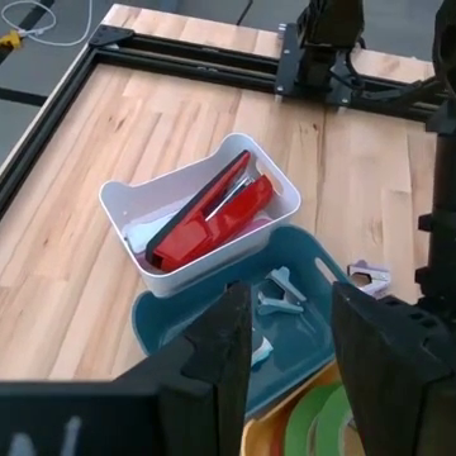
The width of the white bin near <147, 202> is 19.9 cm.
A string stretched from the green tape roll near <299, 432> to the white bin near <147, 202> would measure 30.4 cm.
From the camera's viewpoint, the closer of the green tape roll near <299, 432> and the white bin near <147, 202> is the green tape roll.
